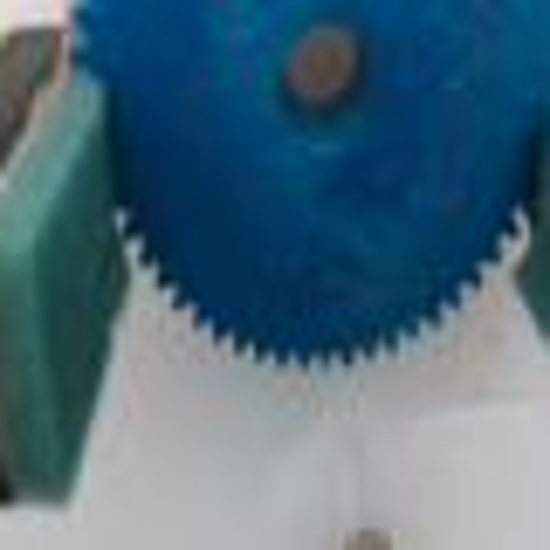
Is the spot at <182, 422> less than 0.1 m out from the lens?
no
Is the spot at <161, 464> less than 0.6 m out from the lens?
yes
Is the spot at <154, 498> less than 0.18 m out from the lens?
no
Is the spot at <402, 354> less than 0.1 m out from the lens?
no
